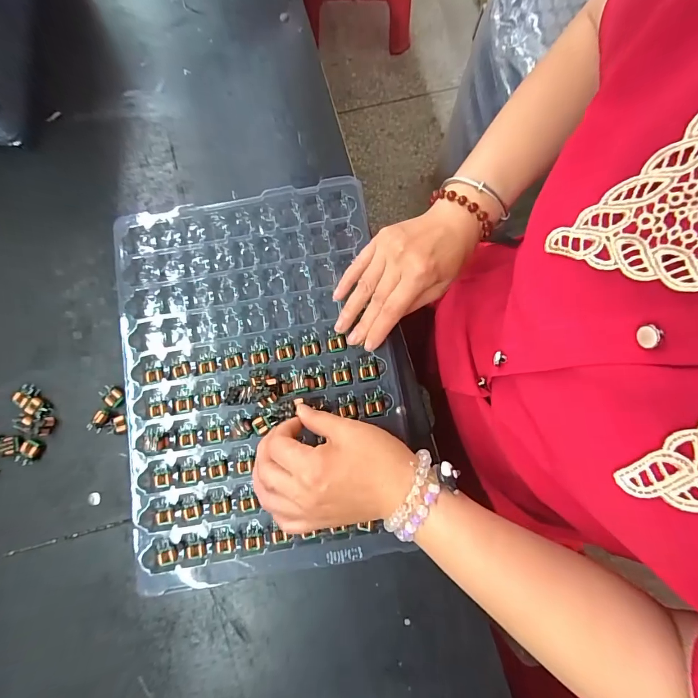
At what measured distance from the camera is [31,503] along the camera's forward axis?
320 millimetres

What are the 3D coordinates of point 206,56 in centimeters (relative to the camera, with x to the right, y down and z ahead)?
(-15.7, -32.3, 39.6)

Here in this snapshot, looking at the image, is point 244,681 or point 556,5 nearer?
point 244,681

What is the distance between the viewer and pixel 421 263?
27.4 cm

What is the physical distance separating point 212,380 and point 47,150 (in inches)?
12.61

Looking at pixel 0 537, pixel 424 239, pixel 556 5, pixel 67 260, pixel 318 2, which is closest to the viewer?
pixel 424 239

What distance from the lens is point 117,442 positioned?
12.82 inches

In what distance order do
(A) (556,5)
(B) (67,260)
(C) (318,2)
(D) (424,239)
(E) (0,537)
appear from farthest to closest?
(C) (318,2) → (A) (556,5) → (B) (67,260) → (E) (0,537) → (D) (424,239)

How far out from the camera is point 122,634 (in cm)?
29.9

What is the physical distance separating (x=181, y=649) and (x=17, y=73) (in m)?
0.56

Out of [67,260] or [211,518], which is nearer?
[211,518]

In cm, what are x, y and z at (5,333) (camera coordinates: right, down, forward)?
(-34.0, -1.6, 35.5)

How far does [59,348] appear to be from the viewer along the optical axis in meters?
0.34

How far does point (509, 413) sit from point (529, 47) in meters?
0.60

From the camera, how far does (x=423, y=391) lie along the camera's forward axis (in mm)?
523

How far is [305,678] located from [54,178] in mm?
531

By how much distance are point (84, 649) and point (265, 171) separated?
1.488 ft

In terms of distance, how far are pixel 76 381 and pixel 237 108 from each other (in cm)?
31.7

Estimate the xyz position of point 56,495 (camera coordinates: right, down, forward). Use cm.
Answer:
(-26.1, 13.0, 32.0)

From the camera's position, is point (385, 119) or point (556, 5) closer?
point (556, 5)

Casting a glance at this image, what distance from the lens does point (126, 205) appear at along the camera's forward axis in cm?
36.4

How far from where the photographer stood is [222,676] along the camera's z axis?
291 mm

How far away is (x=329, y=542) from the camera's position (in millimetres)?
293
